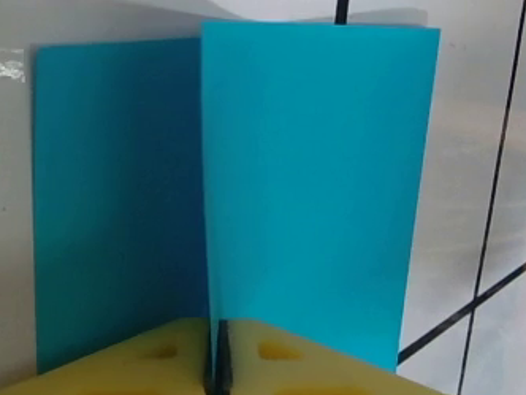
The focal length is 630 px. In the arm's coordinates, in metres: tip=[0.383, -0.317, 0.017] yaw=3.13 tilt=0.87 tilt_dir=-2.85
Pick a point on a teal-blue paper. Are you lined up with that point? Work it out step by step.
Teal-blue paper: at (314, 107)
Spot straight below the gripper: (189, 330)
Gap right in the image ≈ 0.030 m
Gap up in the image ≈ 0.031 m
Image right, in the arm's axes = (cos(yaw), sin(yaw)) = (cos(3.13), sin(3.13)) = (-1.000, 0.012)
Image up, in the arm's axes = (-sin(yaw), cos(yaw)) = (-0.012, -1.000)
Move = gap right · image right + gap up · image up = 0.030 · (-1.000, 0.012) + 0.031 · (-0.012, -1.000) = (-0.030, -0.031) m
Goal = tip + move = (0.383, -0.317) + (-0.030, -0.031) = (0.353, -0.348) m
Length of the move = √((-0.030)² + (-0.031)²) = 0.043 m
Lined up (within 0.02 m)? 0.043 ≥ 0.02, so no
